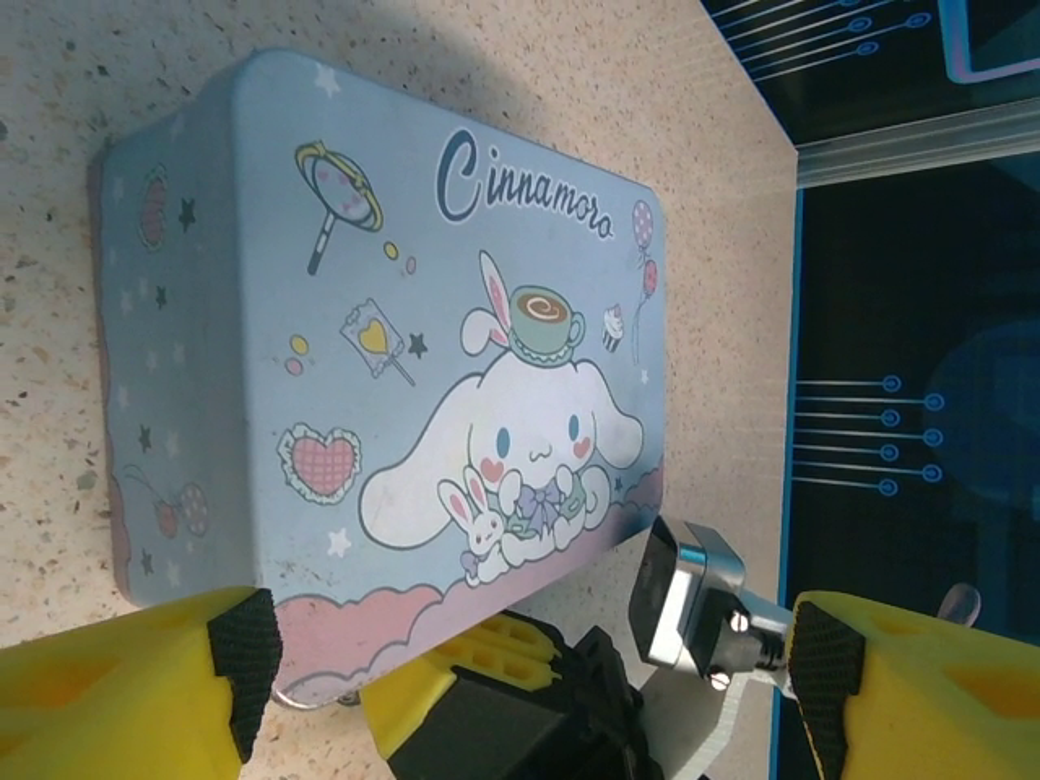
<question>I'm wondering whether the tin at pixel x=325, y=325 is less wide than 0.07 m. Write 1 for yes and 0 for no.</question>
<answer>0</answer>
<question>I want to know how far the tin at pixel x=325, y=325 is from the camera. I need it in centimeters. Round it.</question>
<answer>12 cm</answer>
